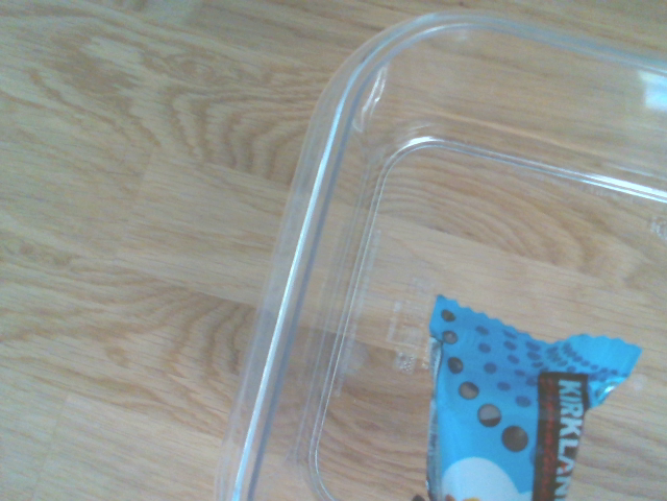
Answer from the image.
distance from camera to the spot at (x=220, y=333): 248 millimeters
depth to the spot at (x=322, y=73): 263 millimeters
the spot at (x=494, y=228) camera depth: 254 millimeters
